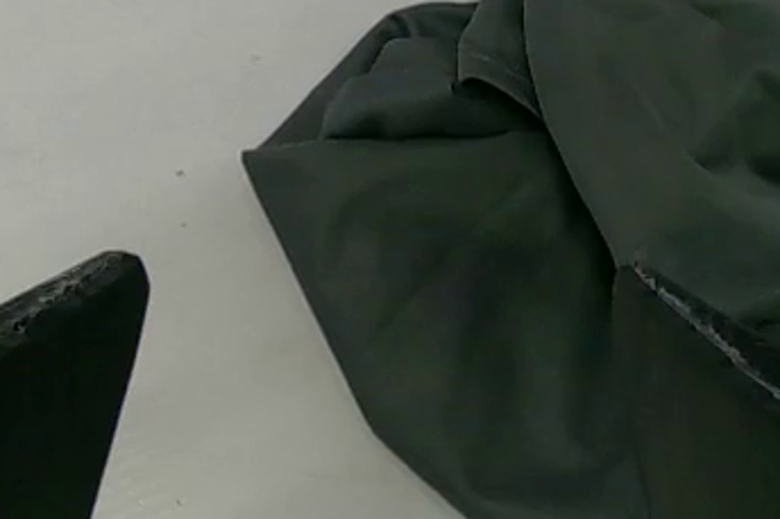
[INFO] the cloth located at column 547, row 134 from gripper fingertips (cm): 19.8
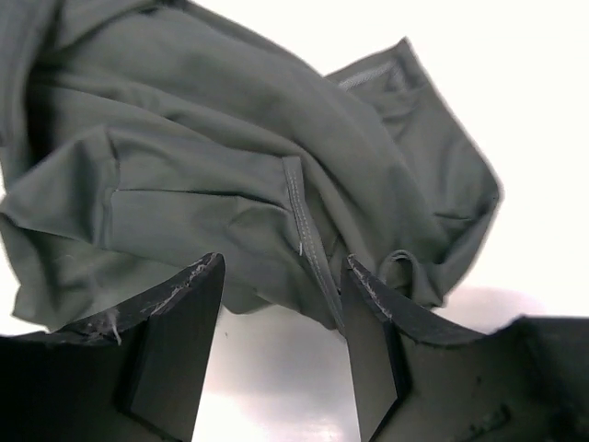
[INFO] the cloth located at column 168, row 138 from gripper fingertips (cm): 12.2
